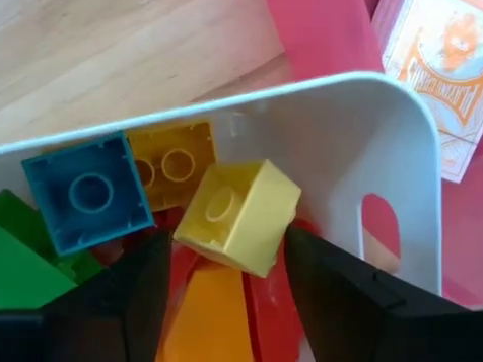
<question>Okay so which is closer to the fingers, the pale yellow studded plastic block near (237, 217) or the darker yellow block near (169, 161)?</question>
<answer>The pale yellow studded plastic block.</answer>
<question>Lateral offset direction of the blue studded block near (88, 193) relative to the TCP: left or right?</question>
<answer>Left.</answer>
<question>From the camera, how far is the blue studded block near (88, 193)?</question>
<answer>10.7 centimeters.</answer>
